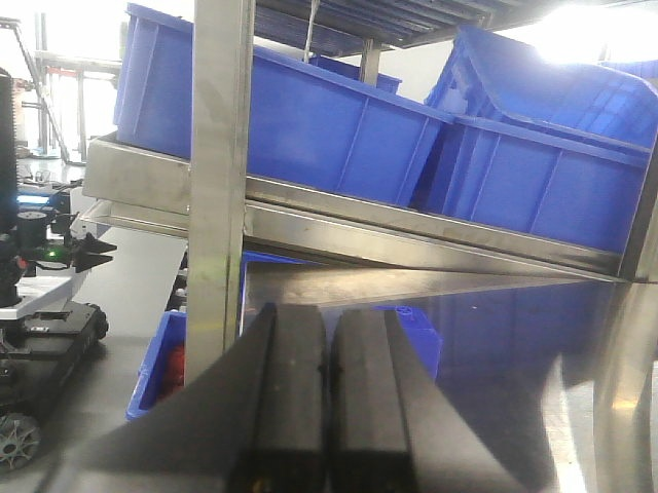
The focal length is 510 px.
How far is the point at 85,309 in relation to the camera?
178.9 centimetres

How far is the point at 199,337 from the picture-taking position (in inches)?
25.34

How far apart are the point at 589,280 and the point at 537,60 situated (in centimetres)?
46.1

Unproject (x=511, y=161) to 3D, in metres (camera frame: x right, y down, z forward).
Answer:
(0.276, -0.088, 0.725)

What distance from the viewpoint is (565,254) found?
2.455ft

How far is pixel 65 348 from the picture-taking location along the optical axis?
154.3 centimetres

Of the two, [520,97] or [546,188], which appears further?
[520,97]

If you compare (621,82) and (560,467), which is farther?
(621,82)

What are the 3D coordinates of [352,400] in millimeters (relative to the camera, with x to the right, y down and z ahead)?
(5, 28, 81)

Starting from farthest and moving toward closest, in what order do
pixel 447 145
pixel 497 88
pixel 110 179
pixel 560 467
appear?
pixel 497 88, pixel 447 145, pixel 110 179, pixel 560 467

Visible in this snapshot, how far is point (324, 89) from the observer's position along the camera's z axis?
699mm

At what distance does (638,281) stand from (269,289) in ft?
1.749

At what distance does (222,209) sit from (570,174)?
50.1 cm

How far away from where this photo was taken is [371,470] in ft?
0.227

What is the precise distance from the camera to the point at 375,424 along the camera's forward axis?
0.074 metres

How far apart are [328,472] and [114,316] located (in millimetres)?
2181

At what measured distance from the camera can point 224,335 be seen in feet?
2.124

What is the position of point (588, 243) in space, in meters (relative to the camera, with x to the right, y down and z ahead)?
(0.411, 0.031, 0.776)

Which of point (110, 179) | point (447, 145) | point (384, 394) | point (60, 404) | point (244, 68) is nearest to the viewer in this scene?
point (384, 394)

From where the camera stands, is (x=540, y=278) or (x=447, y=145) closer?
(x=540, y=278)

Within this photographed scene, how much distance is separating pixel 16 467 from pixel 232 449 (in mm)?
1535

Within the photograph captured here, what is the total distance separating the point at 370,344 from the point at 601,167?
766 millimetres

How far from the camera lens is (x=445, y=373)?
16.57 inches
